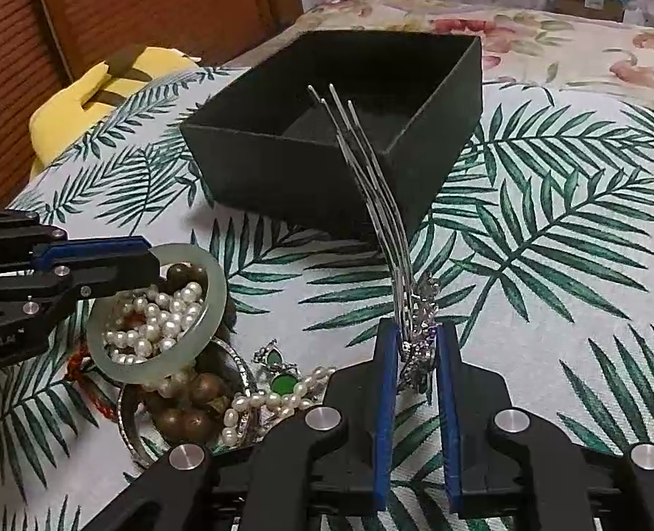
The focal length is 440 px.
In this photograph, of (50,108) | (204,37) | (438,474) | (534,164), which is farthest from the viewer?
(204,37)

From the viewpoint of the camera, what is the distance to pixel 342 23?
1157 mm

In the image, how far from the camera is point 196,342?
0.527ft

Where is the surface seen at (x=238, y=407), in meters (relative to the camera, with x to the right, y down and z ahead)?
(-0.033, 0.050, 0.148)

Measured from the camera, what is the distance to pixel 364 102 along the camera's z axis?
0.286 meters

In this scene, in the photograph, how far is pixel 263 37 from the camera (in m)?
1.284

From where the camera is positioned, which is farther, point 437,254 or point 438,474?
point 437,254

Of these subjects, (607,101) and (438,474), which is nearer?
(438,474)

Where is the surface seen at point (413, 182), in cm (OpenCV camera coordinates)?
(3.7, -3.6, 18.7)

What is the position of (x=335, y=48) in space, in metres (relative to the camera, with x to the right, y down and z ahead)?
(0.001, -0.145, 0.273)

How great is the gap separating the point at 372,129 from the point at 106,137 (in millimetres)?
279

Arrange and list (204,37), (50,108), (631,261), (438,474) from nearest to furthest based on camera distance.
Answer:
(438,474) < (631,261) < (50,108) < (204,37)

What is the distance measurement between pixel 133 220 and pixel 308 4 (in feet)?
7.387

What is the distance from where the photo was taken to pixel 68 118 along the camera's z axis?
59.7 centimetres

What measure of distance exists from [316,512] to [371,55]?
26.6cm

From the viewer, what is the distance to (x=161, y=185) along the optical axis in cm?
29.4

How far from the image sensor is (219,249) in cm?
23.4

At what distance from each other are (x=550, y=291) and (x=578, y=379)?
0.042 meters

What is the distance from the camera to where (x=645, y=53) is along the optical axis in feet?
2.625

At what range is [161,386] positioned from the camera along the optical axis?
0.156 meters

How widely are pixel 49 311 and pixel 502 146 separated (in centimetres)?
24.4

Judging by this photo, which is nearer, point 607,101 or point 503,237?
point 503,237

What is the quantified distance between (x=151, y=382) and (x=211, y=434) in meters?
0.029
